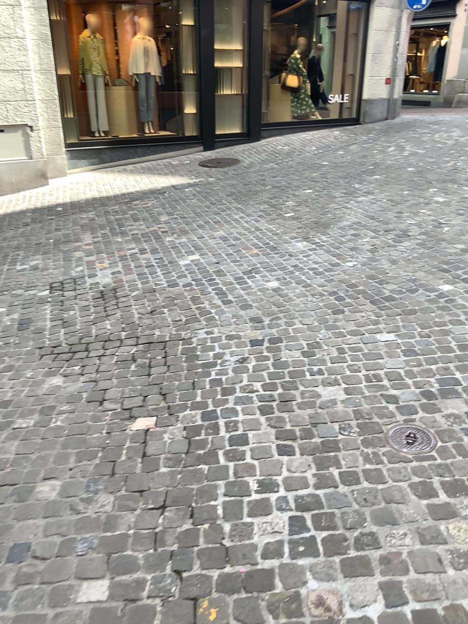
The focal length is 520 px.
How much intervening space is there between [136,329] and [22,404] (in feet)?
3.17

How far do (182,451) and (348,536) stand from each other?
811mm

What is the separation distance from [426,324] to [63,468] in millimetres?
2200

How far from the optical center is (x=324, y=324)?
130 inches

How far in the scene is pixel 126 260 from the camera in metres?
4.82

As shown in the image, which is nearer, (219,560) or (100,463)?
(219,560)

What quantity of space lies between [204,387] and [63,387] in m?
0.80

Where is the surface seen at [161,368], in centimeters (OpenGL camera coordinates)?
(-42, -36, -299)

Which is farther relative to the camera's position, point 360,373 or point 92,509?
point 360,373

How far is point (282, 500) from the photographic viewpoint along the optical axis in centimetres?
196

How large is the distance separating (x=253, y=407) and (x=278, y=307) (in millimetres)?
1184

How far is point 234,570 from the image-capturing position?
168 cm

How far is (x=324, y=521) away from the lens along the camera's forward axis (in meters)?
1.84

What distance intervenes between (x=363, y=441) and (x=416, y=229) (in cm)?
313

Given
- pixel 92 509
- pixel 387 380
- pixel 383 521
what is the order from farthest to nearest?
pixel 387 380, pixel 92 509, pixel 383 521

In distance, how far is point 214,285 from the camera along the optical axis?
4082mm

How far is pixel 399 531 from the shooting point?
5.80 feet

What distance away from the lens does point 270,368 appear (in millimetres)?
2867

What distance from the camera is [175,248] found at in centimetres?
499

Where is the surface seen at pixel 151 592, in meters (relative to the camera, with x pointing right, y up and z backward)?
(-0.26, -0.90, -1.62)

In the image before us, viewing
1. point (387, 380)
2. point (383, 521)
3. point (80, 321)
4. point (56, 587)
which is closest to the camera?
point (56, 587)

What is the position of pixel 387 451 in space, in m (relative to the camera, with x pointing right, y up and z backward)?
(0.64, -0.60, -2.15)
